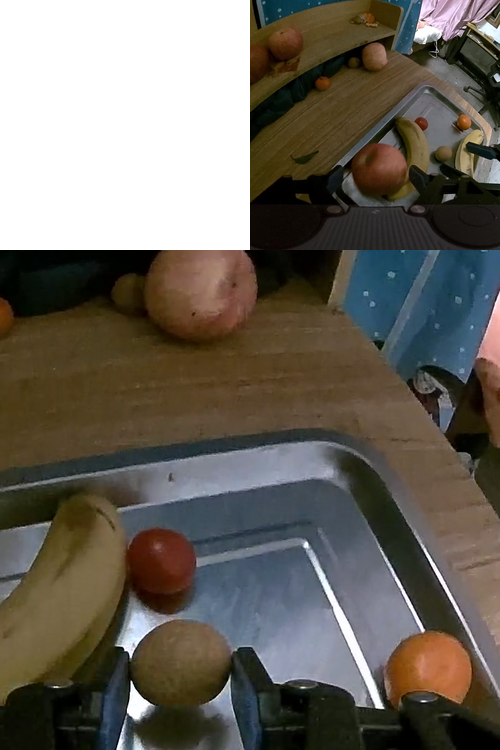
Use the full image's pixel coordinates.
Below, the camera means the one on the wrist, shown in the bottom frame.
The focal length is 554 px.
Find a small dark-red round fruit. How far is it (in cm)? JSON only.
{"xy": [161, 562], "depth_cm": 19.9}
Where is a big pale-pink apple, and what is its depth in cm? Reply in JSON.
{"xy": [201, 288], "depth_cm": 26.8}
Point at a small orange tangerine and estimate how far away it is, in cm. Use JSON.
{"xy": [429, 669], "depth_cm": 17.3}
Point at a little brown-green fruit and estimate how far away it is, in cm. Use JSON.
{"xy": [128, 291], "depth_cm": 31.3}
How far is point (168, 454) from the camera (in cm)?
23.6
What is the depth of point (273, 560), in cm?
22.5
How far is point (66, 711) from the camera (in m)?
0.100
